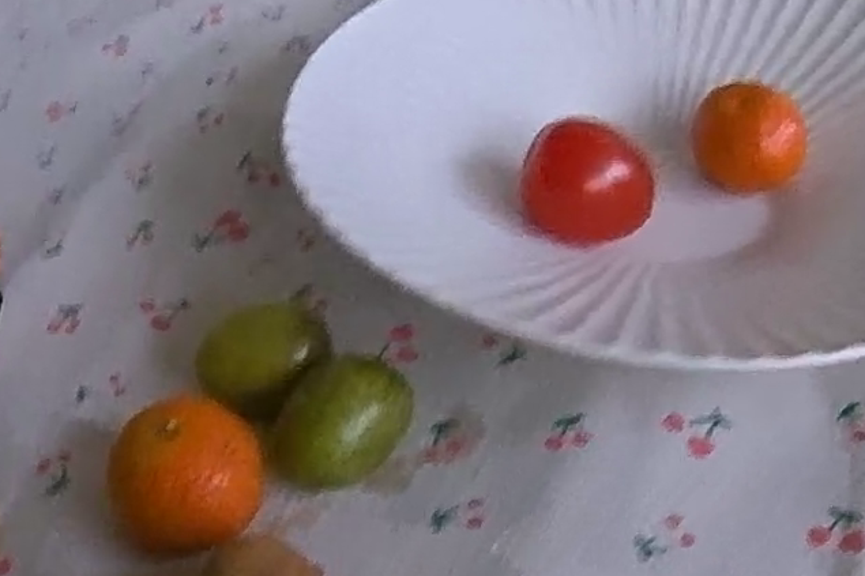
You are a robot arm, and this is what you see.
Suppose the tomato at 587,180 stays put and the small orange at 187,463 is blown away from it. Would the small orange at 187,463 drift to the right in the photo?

no

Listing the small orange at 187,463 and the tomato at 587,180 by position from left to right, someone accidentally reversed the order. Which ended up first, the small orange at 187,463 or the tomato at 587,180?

the tomato

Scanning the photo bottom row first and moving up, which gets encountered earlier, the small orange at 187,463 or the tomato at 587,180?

the small orange

